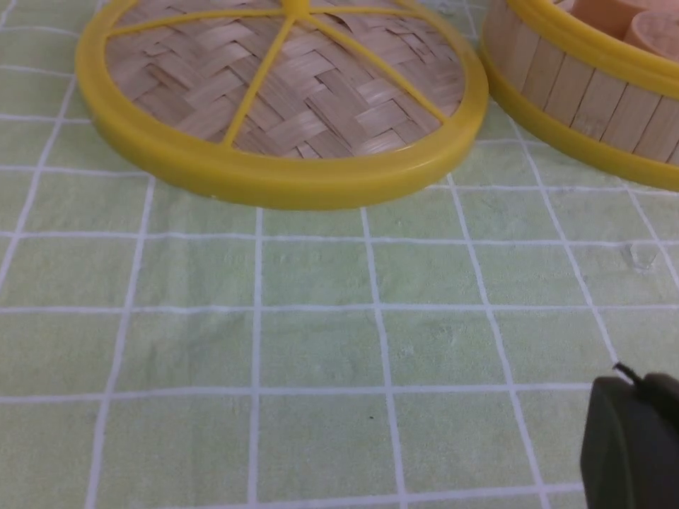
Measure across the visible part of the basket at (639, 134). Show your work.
Real span ≈ 6.5 cm
Opposite edges: (626, 178), (663, 58)
Span in the image = √((663 - 626)² + (178 - 58)²) = 126 px
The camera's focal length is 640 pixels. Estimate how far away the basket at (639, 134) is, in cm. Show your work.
Distance from the camera = focal length × real span / span in the image = 640 × 6.5 / 126 = 33.0 cm
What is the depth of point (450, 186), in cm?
32.3
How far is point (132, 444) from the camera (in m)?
0.206
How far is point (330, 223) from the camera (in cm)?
29.0
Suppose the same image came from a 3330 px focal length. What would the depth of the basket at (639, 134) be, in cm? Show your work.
Distance from the camera = focal length × real span / span in the image = 3330 × 6.5 / 126 = 171.8 cm
